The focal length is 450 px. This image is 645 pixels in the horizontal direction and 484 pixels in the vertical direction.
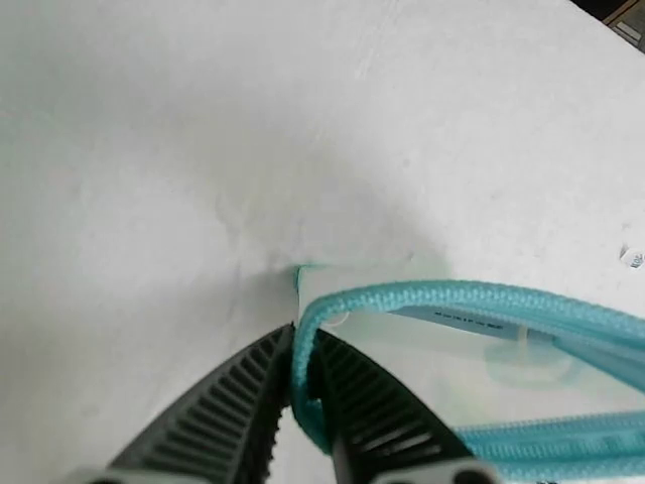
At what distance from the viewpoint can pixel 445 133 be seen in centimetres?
32.9

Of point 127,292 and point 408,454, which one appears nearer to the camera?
point 408,454

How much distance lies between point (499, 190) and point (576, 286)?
0.092 meters

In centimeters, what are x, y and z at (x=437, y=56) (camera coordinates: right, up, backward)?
(8.4, 13.6, -33.3)

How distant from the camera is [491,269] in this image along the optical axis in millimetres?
325

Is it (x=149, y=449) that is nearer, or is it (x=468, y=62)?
(x=149, y=449)

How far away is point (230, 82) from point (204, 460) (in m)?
0.271

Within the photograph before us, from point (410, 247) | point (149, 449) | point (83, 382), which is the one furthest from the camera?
point (410, 247)

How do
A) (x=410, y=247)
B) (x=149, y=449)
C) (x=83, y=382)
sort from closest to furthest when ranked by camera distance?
(x=149, y=449), (x=83, y=382), (x=410, y=247)

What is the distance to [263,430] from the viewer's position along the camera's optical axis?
0.313 ft

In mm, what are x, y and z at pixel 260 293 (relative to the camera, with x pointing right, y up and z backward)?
(-40, -33, -296)

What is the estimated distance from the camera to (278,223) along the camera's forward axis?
11.90 inches

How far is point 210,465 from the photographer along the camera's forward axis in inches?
3.13

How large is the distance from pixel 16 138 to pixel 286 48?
7.10 inches

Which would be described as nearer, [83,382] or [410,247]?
[83,382]

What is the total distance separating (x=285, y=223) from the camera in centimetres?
30.3

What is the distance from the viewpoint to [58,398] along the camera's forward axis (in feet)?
0.886

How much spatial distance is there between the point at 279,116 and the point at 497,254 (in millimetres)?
182

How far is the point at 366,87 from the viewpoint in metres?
0.322

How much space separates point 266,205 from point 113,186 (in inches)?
3.77

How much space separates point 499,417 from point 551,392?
43 millimetres

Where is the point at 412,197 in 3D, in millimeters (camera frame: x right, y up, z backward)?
(64, 32, -320)

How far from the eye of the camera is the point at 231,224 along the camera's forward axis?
297mm
